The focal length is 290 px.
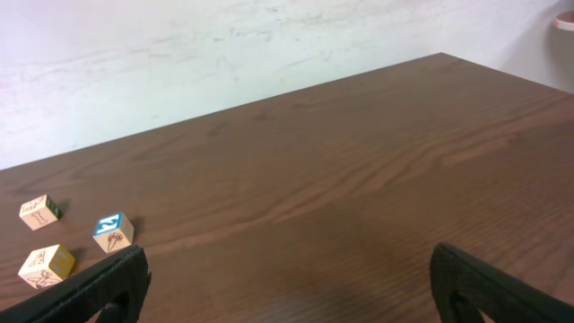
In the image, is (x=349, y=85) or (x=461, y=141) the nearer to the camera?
(x=461, y=141)

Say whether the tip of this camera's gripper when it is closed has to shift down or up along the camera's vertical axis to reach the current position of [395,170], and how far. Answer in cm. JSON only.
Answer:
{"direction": "up", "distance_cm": 2.2}

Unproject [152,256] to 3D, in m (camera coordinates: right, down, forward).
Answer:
(-0.145, 0.106, 0.319)

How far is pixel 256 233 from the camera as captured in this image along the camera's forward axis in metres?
0.321

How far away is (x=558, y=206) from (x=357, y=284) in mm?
218

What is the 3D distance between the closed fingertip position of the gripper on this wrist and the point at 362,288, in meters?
0.187

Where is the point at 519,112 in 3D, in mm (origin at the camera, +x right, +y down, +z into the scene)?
(348, -70, 426)

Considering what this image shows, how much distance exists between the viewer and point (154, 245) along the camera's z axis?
331 millimetres

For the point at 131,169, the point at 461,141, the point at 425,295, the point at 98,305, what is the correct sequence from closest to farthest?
the point at 98,305 < the point at 425,295 < the point at 461,141 < the point at 131,169

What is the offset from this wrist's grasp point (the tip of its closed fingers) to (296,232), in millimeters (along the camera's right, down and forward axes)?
(13, 43, 219)

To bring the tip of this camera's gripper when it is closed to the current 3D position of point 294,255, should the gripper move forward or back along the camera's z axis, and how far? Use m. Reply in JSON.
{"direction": "forward", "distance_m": 0.196}

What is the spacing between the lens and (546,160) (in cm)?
33.9

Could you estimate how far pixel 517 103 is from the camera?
445mm

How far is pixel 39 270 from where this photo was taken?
29.2cm

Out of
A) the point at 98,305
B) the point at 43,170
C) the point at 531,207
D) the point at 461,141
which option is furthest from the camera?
the point at 43,170

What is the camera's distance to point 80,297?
0.216 feet

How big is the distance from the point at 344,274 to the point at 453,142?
25.4 centimetres

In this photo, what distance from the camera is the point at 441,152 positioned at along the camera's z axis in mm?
381

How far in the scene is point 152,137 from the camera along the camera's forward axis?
0.558 metres

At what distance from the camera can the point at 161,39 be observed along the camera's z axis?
53.7 cm

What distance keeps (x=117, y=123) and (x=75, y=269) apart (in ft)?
1.157

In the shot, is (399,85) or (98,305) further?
(399,85)

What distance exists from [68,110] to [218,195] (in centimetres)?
40.1

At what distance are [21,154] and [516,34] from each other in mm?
1126

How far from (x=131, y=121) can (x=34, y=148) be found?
0.645ft

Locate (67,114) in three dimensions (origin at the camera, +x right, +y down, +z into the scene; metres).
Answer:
(-0.423, -0.090, 0.563)

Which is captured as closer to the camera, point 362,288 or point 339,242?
point 362,288
